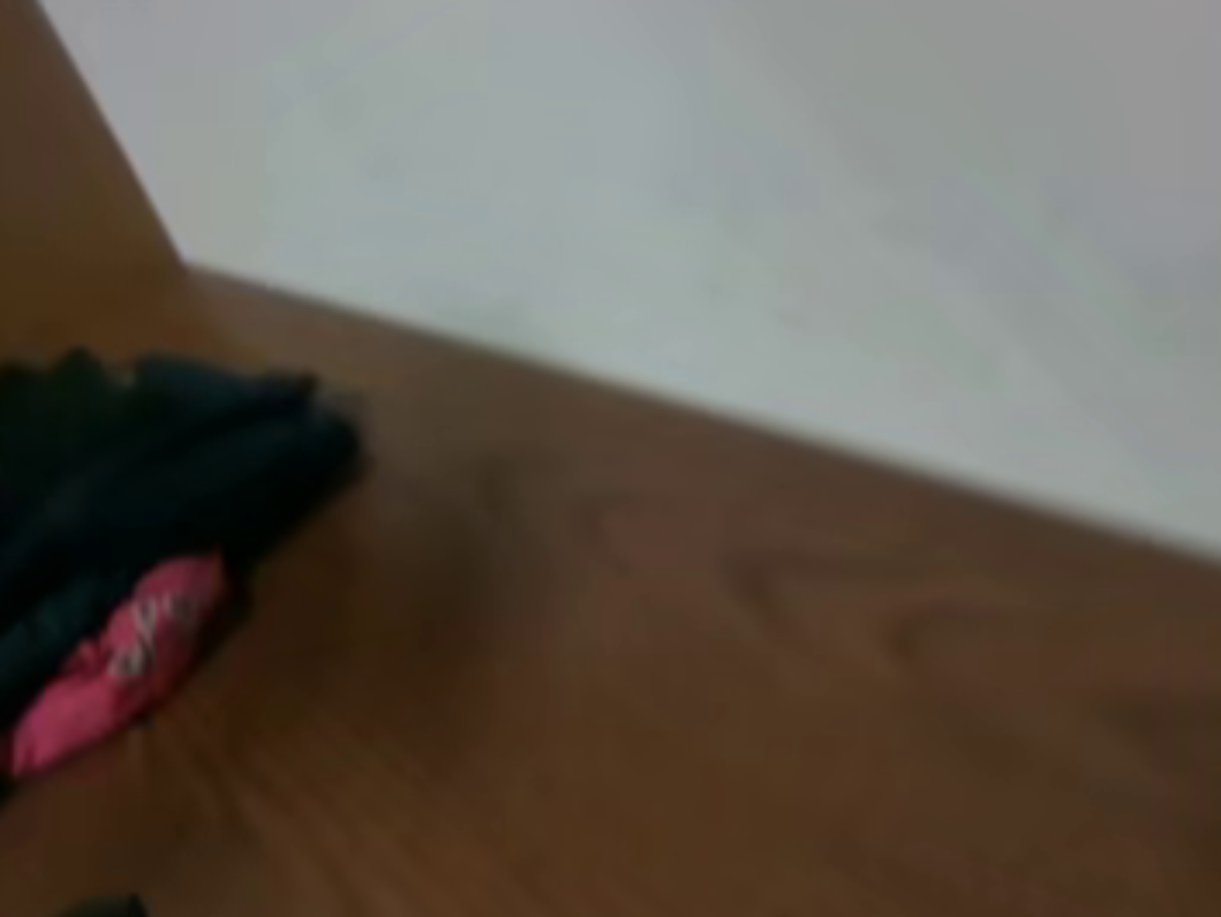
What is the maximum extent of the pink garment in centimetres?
14.0 centimeters
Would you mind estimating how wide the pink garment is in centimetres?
4.8 centimeters
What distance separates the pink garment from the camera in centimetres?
57.1 centimeters
